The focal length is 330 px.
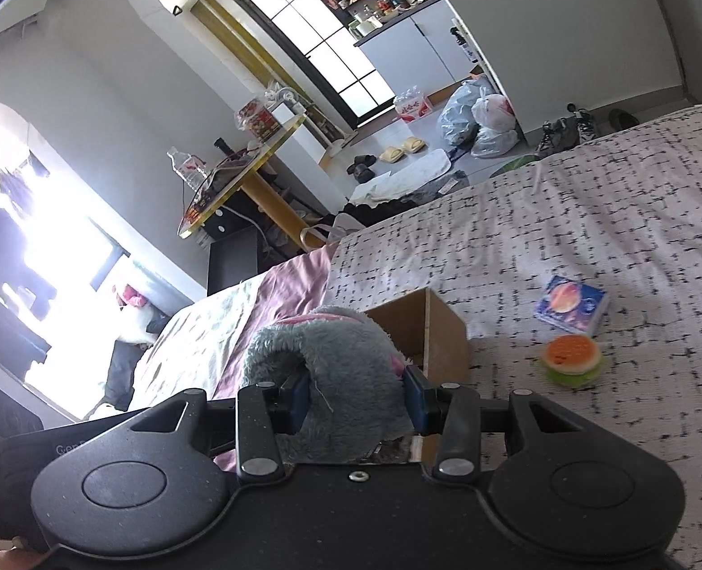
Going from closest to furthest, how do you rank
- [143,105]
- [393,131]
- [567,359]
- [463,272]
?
[567,359], [463,272], [143,105], [393,131]

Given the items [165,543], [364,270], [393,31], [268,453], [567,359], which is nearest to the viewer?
[165,543]

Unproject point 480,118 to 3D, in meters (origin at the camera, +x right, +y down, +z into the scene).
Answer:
(0.575, -0.750, 1.285)

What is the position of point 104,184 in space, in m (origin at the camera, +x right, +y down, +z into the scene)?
(-1.227, -0.502, 1.279)

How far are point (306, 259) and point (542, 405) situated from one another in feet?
2.377

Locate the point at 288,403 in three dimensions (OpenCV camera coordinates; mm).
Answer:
(-19, 36, 96)

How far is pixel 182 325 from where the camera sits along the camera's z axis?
1.162 m

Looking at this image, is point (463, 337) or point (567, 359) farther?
point (463, 337)

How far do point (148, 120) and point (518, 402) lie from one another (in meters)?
2.062

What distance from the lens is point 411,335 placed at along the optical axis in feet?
1.225

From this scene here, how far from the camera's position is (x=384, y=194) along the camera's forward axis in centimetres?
176.8

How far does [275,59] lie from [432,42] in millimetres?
1580

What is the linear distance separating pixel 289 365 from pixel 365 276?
0.474 meters

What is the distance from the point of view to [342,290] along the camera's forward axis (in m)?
0.620

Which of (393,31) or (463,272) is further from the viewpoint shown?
(393,31)

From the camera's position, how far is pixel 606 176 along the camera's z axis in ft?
1.179

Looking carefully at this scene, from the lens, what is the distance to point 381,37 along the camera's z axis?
6.493 ft

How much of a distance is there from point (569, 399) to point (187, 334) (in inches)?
43.75

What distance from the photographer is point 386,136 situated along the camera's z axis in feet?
8.041

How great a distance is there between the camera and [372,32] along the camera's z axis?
1944 millimetres

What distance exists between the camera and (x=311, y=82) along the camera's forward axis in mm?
2813

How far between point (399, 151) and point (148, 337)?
7.234 ft

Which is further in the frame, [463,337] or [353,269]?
[353,269]
